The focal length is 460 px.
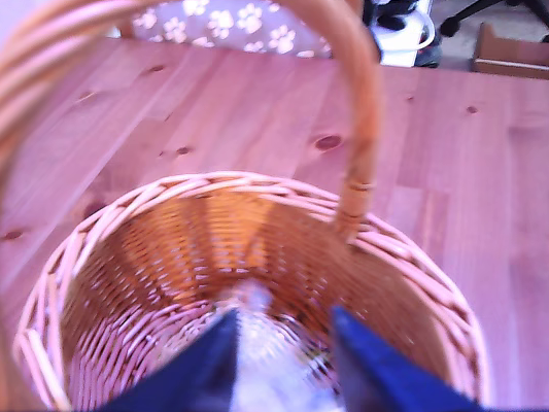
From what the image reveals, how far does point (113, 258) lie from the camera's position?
0.871 ft

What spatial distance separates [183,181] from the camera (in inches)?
10.86

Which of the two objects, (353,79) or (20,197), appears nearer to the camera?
(353,79)

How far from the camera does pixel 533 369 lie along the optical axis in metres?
0.30

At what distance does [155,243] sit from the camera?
28.5cm

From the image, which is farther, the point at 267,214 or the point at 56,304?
the point at 267,214

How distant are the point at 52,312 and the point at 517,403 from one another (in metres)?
0.27

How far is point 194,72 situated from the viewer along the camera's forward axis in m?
0.58

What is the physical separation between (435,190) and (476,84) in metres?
0.18

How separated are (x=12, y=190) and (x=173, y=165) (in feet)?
0.51

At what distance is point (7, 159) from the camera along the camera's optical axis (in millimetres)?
119

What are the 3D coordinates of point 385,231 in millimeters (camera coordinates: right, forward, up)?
(57, 237, -13)

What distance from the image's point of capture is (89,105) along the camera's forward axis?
54.6cm

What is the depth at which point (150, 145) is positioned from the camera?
487mm

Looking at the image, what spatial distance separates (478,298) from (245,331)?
6.69 inches

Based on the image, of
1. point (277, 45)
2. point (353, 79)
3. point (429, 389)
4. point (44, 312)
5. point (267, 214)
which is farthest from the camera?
point (277, 45)

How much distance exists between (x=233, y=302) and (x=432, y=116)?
298 millimetres

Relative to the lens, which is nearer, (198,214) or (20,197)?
(198,214)

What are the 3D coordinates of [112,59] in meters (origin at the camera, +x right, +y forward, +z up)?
(-0.212, 0.619, 0.193)

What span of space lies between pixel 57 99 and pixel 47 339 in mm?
429

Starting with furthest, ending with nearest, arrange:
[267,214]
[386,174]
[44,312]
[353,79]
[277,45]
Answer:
[277,45], [386,174], [267,214], [44,312], [353,79]

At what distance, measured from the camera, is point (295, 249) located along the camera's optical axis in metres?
0.29

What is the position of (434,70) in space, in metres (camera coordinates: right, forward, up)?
(0.186, 0.552, 0.157)
